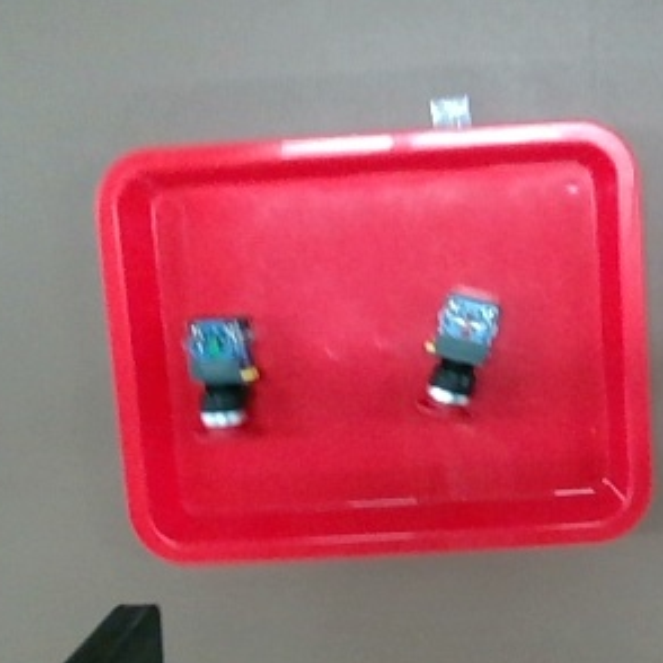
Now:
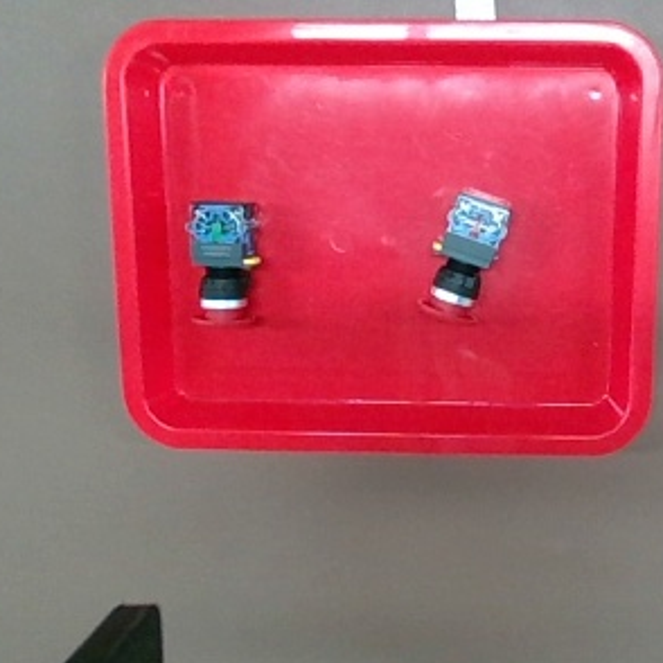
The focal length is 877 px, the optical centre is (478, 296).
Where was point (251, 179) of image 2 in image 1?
[244, 294]
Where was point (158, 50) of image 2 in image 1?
[149, 177]
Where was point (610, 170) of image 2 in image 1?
[593, 260]
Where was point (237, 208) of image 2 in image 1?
[232, 323]
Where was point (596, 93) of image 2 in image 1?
[573, 187]
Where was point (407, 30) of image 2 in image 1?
[387, 141]
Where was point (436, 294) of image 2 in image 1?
[432, 393]
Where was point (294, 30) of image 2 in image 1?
[279, 148]
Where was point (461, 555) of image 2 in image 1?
[475, 651]
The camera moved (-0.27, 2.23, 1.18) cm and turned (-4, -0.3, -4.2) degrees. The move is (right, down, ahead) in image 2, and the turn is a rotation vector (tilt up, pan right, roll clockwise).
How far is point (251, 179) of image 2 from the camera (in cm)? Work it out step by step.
Same point in image 1: (244, 294)
Lens distortion: small
Without the rotation = (244, 294) rotated by (4, 0.3, 4.2) degrees = (251, 216)
Shift in y = 216 − 179 = 37 px
Pixels from centre = 216 − 296 = -80 px
Depth = (focal length × move down − pixels from centre × move ahead) ÷ shift = (877 × 2.23 − (-80) × 1.18) ÷ 37 = (1955.71 − (-94.4)) ÷ 37 = 2050.11 ÷ 37 = 55.4 cm
